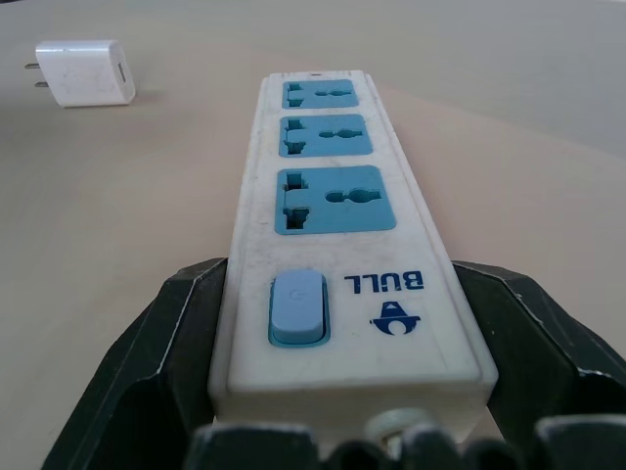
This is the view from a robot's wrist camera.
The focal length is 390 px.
- Camera-to-surface at (x=271, y=165) range?
- Looks like 125 mm.
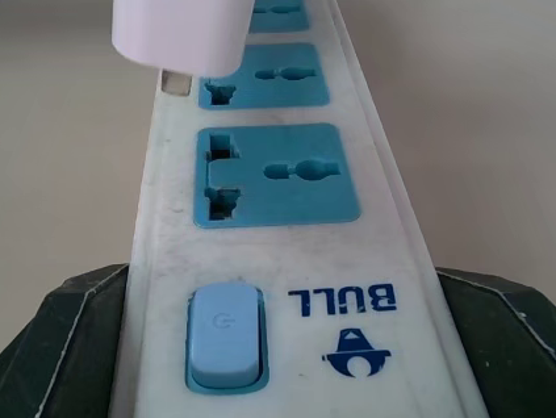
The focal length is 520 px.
- Camera-to-surface at (x=204, y=204) range?
- Looks like 98 mm.
